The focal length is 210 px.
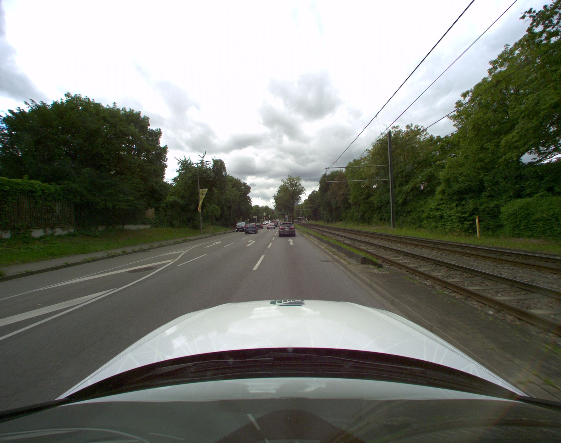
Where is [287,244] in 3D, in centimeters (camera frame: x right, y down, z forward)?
(22, 162, 1436)

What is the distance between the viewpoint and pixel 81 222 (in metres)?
16.5

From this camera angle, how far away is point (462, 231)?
1556cm

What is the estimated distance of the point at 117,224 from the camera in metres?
20.2

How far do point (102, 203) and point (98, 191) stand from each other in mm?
1322

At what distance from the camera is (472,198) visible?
14235mm

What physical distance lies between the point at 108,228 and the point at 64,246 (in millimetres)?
6939

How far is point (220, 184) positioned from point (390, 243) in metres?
27.4

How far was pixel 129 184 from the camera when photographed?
17.1 m

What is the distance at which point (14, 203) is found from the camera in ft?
38.4

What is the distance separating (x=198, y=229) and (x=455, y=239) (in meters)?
33.8

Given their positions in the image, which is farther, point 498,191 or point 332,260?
point 498,191

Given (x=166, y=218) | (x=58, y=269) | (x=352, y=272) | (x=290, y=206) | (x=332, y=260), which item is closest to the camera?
(x=352, y=272)

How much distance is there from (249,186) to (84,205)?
47.3 meters

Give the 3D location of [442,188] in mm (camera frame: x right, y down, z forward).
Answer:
(13412, -2665, 17849)

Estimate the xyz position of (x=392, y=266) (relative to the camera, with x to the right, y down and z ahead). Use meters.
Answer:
(3.78, 1.60, 7.32)

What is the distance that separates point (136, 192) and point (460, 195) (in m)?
28.5

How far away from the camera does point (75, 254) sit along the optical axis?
12278 mm

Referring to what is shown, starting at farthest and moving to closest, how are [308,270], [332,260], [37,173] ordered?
1. [37,173]
2. [332,260]
3. [308,270]

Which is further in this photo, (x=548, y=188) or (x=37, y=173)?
(x=37, y=173)

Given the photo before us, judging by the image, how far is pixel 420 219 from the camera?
21.4 meters

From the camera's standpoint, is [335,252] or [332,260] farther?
[335,252]

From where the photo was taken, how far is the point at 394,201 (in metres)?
23.9
